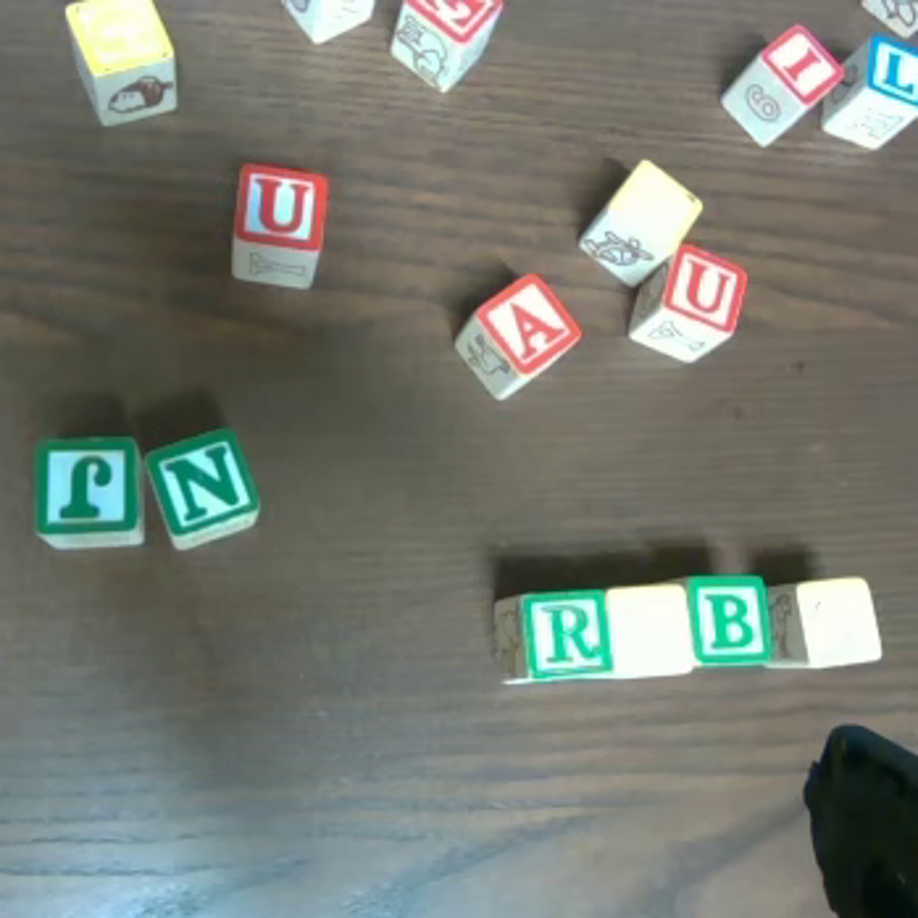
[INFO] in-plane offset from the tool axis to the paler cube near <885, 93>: Right by 21.2 cm; up by 5.9 cm.
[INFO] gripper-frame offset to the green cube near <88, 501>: Left by 9.2 cm; down by 4.9 cm; forward by 15.9 cm.
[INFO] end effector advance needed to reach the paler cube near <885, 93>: 32.7 cm.
